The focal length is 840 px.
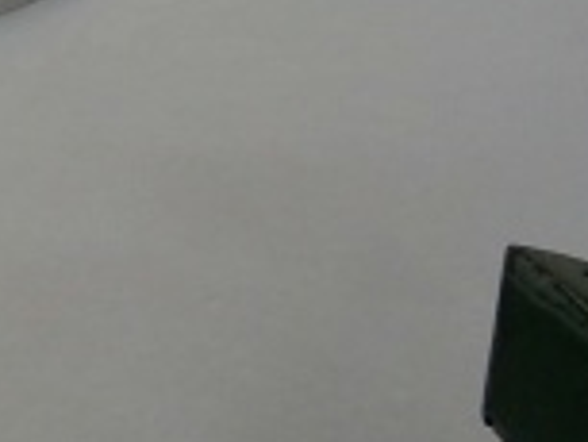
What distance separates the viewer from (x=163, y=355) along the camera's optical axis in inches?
6.04

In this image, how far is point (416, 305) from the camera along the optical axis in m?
0.160

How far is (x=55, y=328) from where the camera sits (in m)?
0.157

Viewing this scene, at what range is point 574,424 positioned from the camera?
8.4 cm

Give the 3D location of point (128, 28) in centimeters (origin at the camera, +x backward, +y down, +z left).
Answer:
(-21.2, -4.9, 4.2)

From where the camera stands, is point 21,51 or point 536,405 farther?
point 21,51

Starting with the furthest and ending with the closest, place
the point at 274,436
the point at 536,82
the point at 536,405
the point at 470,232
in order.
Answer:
the point at 536,82 > the point at 470,232 > the point at 274,436 > the point at 536,405

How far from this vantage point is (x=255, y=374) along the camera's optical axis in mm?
151

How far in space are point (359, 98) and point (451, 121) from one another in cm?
2.0

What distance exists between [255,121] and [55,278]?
5.8cm

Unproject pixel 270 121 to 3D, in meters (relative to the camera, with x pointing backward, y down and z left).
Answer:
(-0.189, -0.022, 0.006)

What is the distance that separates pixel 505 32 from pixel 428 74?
0.072 ft

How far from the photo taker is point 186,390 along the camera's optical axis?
0.149 m

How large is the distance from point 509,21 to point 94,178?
0.103 metres

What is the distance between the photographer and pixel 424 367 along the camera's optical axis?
0.152 m

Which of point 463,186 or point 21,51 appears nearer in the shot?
point 463,186

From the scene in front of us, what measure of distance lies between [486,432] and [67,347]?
7.6cm

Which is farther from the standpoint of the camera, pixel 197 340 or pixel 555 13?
pixel 555 13

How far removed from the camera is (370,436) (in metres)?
0.144

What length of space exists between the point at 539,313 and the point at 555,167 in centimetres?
9.7

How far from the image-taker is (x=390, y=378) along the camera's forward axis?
0.150 metres

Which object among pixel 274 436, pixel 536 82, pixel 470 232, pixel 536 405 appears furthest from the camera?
pixel 536 82

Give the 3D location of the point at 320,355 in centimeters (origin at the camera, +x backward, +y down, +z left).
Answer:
(-15.3, 2.4, -0.4)
